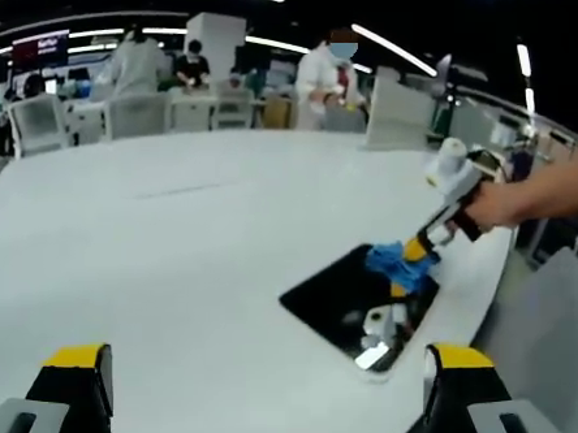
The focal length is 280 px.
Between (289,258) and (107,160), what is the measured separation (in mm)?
691

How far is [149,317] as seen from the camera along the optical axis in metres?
0.27

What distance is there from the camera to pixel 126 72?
6.210 feet

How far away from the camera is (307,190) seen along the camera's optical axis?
69.0 cm

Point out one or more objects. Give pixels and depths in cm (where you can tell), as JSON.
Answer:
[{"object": "blue cloth", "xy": [399, 264], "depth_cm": 41.2}, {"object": "mirror", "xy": [350, 295]}]

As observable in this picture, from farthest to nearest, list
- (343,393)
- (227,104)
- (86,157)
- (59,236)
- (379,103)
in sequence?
1. (227,104)
2. (379,103)
3. (86,157)
4. (59,236)
5. (343,393)

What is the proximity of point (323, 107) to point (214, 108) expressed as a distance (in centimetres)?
182.6

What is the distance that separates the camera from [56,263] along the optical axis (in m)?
0.30

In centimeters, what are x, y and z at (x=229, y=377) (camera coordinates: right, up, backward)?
(-5.4, -15.5, -22.9)

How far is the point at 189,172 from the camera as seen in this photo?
700mm

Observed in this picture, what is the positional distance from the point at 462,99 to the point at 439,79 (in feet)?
14.59

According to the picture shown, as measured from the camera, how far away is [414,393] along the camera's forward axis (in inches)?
9.09

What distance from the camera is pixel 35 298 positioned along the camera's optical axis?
0.773 feet

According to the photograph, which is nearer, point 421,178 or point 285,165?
point 285,165

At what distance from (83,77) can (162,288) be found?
18.819 ft

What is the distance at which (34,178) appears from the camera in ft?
1.81

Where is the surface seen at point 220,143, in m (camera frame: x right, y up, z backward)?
(-0.257, 0.281, -1.010)
